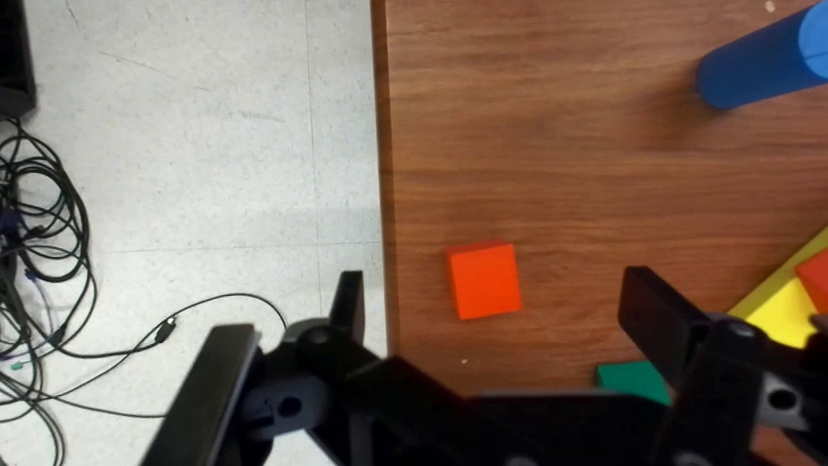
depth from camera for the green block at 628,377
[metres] 0.240
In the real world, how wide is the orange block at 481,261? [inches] 1.2
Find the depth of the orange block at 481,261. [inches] 8.4
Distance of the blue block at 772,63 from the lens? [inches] 7.4
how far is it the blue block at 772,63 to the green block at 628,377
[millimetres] 153
